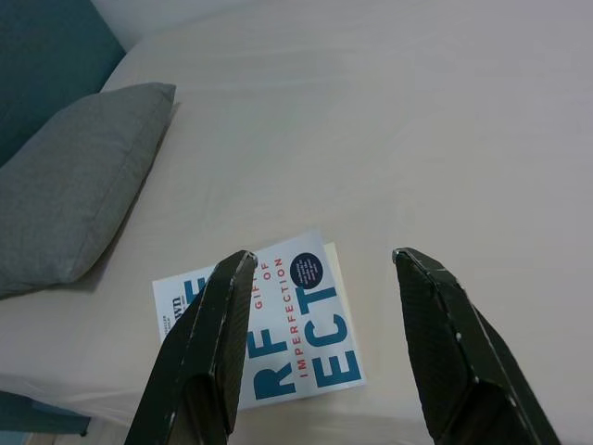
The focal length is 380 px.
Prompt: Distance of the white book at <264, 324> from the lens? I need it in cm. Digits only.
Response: 36.4

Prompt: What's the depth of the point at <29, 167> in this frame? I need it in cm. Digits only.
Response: 54.8

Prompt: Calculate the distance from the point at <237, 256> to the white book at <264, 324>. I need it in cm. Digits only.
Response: 27.8

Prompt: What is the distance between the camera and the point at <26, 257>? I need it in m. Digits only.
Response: 0.464

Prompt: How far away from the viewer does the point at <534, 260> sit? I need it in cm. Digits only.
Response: 35.6

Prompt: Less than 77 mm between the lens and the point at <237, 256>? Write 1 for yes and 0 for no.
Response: 0

